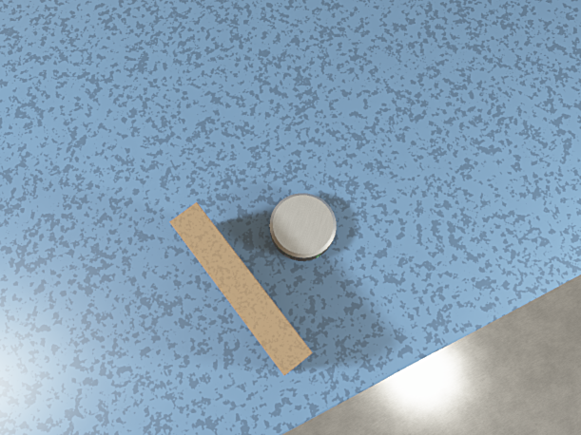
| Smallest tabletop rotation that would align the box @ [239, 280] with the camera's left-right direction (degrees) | 52 degrees |
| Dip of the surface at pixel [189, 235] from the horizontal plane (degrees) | 0 degrees |
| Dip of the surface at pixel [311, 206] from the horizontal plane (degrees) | 0 degrees |
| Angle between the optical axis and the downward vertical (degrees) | 14 degrees |
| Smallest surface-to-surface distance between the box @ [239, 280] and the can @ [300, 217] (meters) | 0.050m |
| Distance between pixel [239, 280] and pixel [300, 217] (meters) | 0.140m |
